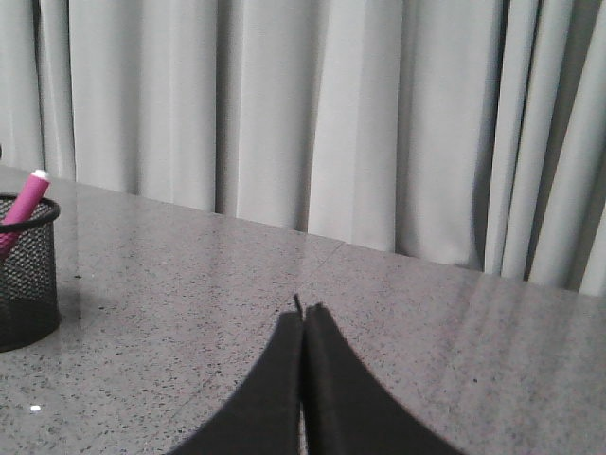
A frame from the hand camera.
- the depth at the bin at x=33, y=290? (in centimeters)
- 35.4 centimeters.
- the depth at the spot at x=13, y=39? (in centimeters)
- 76.9 centimeters.
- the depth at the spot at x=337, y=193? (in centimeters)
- 63.5 centimeters.
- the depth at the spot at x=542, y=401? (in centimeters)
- 34.6 centimeters.
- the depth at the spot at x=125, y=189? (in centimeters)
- 77.4 centimeters.
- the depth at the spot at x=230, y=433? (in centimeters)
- 6.5 centimeters.
